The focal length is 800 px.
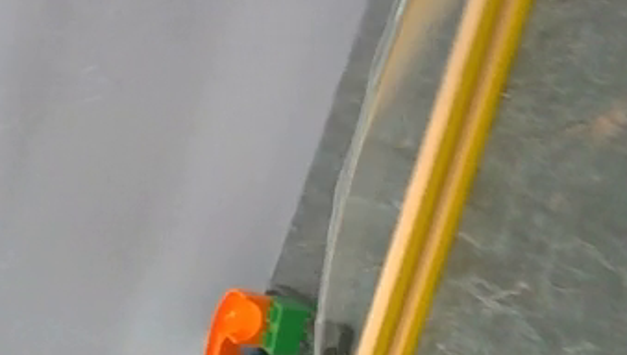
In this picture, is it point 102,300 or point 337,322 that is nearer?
point 337,322

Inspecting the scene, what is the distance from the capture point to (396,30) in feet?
1.58

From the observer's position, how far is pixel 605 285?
10.98 inches

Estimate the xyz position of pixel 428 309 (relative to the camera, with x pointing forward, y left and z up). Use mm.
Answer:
(383, -56, -64)

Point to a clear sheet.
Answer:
(341, 208)

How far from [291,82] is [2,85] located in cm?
20.9

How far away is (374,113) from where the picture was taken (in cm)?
48.6

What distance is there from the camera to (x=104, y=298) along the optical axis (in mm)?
665

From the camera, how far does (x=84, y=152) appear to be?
2.013 feet

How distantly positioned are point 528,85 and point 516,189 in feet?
0.15

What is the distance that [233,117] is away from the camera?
2.073ft

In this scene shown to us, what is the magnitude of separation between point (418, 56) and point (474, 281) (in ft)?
0.46

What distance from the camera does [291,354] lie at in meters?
0.50

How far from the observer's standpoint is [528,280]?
320 mm

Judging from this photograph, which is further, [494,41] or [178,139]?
[178,139]

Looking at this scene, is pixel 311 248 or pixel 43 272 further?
pixel 43 272

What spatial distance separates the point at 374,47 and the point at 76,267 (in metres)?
0.31

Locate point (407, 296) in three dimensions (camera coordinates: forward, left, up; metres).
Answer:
(0.388, -0.046, -0.059)
